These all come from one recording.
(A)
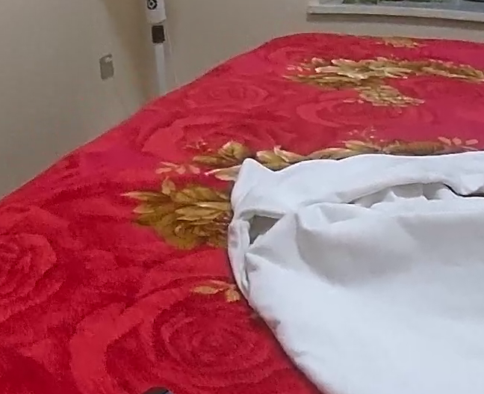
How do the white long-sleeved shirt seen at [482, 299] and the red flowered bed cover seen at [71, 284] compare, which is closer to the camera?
the white long-sleeved shirt
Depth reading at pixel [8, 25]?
~162.0 cm
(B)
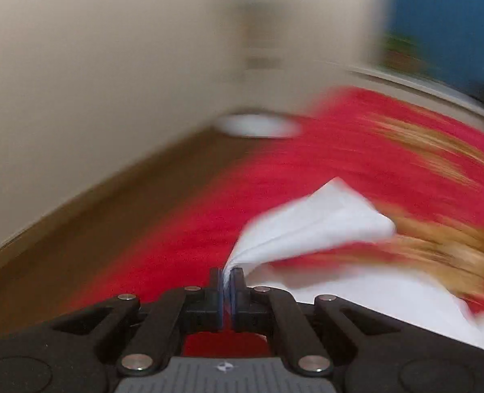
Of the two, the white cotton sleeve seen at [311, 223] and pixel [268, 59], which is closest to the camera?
the white cotton sleeve seen at [311, 223]
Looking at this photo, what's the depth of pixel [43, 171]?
~90.9 cm
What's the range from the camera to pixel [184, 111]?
~147.6 cm
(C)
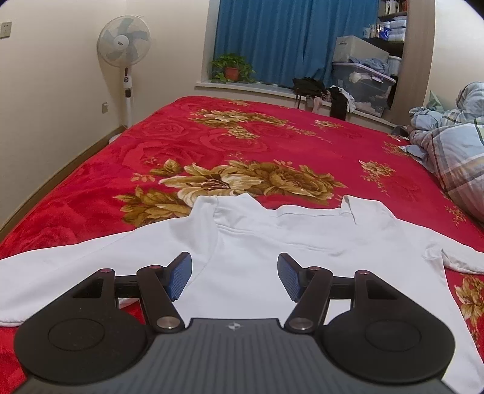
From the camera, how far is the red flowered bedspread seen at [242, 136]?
~75.7 cm
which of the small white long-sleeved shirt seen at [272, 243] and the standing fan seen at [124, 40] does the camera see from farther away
the standing fan
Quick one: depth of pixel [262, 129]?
~87.7 cm
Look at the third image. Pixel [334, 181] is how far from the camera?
~56.5 cm
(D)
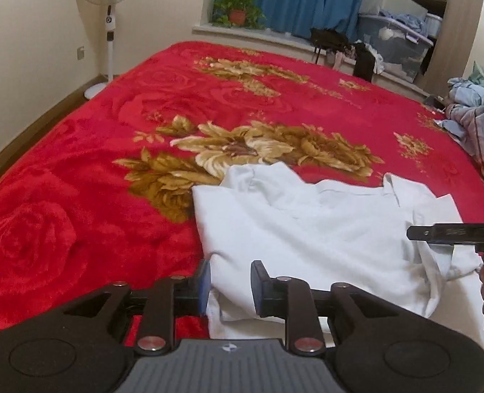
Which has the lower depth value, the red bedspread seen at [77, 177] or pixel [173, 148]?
the red bedspread seen at [77, 177]
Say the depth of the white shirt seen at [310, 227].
~30.9 cm
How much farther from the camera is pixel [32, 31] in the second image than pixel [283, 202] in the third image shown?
21.3 cm
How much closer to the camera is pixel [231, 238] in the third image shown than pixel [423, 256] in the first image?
5.6 cm
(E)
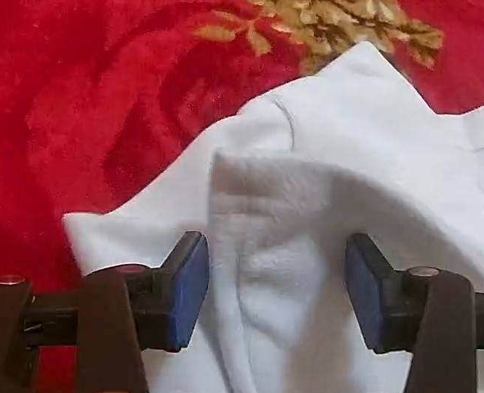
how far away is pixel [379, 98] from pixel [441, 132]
~4.0 cm
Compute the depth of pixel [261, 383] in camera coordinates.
~16.4 cm
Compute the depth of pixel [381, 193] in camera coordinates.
~16.7 cm
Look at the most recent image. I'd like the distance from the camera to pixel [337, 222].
~16.5 cm
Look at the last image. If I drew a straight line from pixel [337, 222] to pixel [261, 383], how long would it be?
~5.4 cm
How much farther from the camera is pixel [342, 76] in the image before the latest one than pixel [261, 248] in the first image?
85.9 cm
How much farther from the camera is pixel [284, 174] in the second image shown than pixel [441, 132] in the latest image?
22.7 cm
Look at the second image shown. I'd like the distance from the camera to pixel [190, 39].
~130.4 cm
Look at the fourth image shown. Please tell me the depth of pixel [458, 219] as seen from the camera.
~37.5 cm
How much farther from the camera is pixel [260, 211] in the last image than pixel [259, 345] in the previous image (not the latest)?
10.2 cm
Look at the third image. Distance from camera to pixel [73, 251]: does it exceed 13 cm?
yes
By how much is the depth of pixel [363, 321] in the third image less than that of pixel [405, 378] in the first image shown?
23.3 cm
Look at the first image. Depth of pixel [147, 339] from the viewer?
~36.9 cm
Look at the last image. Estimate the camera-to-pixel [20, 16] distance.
~23.7 cm
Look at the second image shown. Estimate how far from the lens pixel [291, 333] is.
~7.3 cm
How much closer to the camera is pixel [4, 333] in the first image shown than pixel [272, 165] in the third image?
19.4 cm
